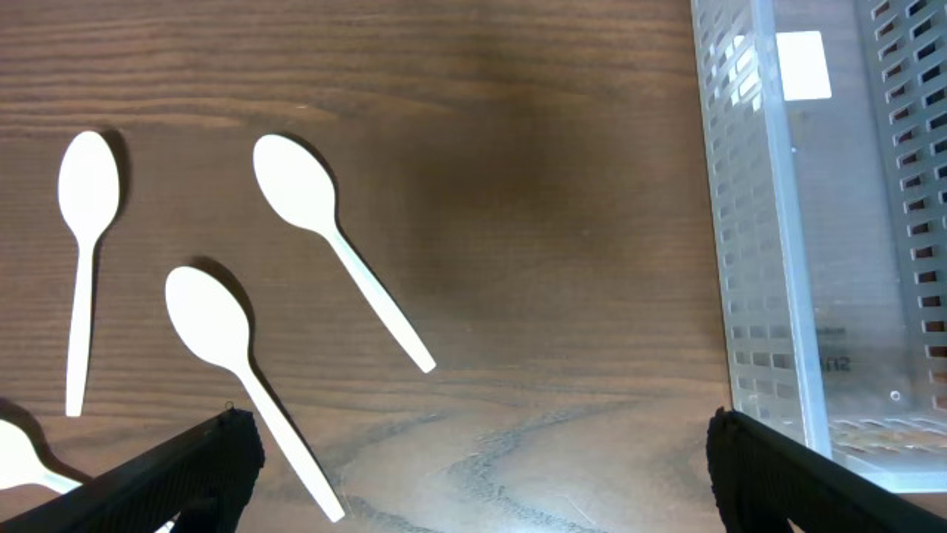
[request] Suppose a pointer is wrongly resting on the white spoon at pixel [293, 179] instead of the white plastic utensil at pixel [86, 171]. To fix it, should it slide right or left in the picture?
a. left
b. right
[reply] a
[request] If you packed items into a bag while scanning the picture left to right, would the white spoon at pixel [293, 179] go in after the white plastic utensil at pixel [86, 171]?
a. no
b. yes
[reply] b
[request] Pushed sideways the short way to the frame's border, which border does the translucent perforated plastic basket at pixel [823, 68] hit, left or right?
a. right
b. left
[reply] a
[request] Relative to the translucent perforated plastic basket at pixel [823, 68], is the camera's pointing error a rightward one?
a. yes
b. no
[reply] b
